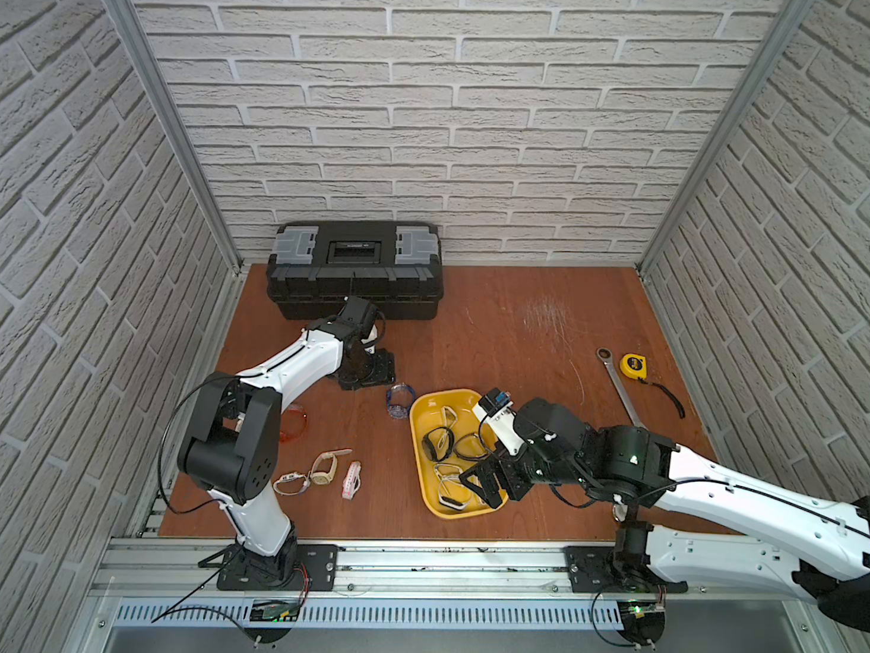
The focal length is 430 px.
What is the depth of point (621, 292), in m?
1.18
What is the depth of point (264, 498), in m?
0.57
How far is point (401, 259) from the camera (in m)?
1.00
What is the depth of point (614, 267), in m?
1.25
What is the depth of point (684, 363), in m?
1.09
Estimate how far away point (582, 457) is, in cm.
51.4
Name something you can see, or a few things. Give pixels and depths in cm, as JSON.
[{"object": "white slim strap watch", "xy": [450, 418], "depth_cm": 91.1}, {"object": "blue transparent watch", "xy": [399, 395], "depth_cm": 97.1}, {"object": "small white digital watch", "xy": [291, 476], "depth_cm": 83.3}, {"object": "black digital watch", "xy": [437, 442], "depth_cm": 88.6}, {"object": "cream oval face watch", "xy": [445, 501], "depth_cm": 81.4}, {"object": "black plastic toolbox", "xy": [316, 270], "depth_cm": 97.7}]
